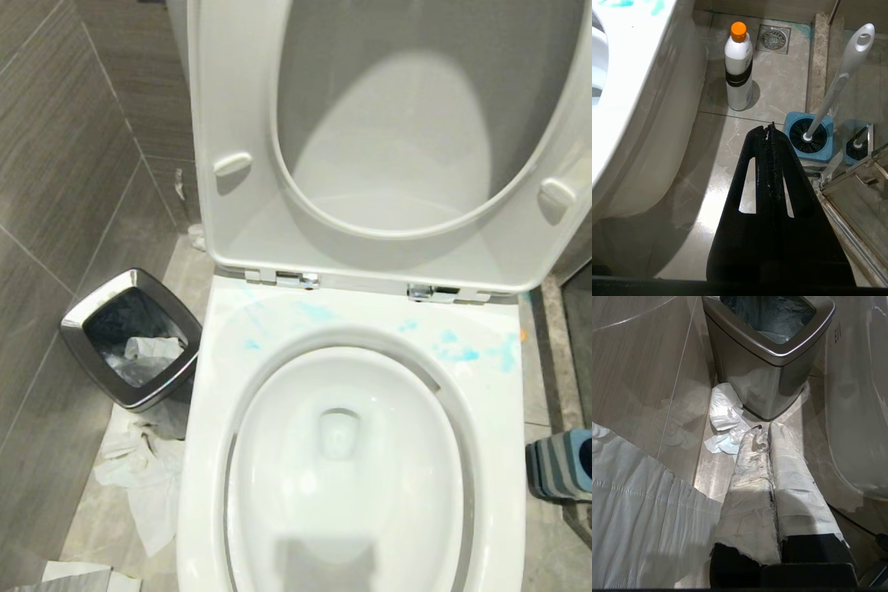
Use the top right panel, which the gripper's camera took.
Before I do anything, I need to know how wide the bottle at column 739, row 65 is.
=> about 6.3 cm
